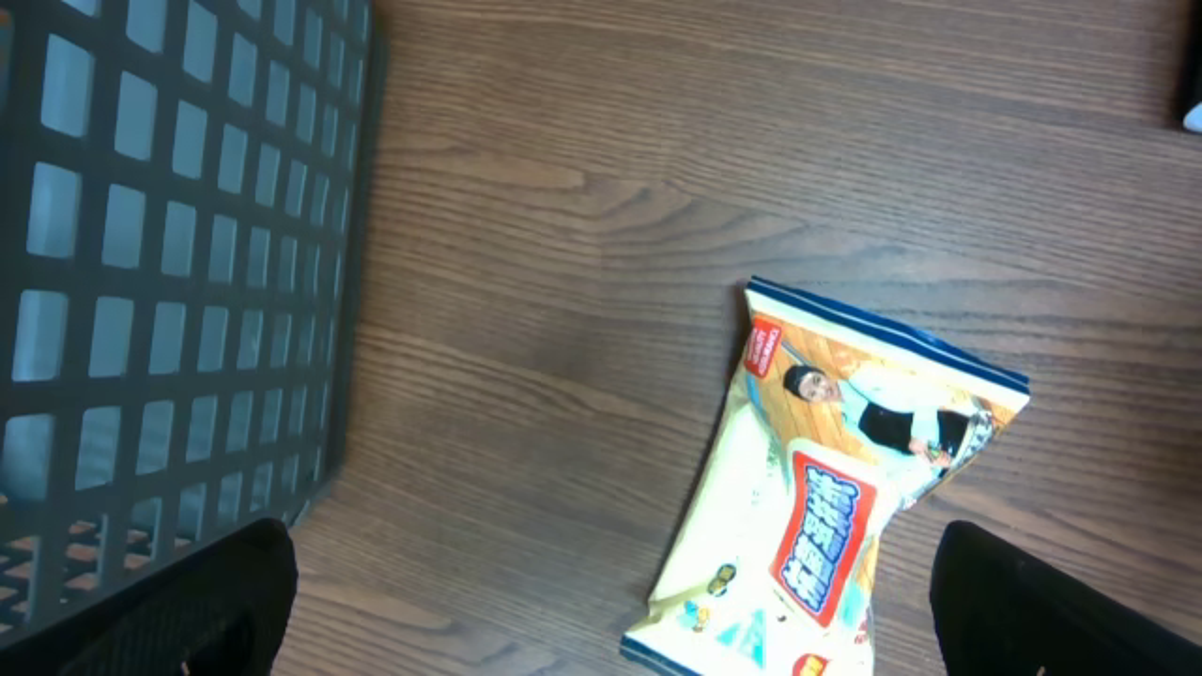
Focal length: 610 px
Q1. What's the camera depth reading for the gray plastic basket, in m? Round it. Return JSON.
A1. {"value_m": 0.22}

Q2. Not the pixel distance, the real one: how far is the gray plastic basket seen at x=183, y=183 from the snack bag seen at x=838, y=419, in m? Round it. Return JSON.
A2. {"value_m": 0.29}

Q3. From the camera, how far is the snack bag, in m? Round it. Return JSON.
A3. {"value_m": 0.29}

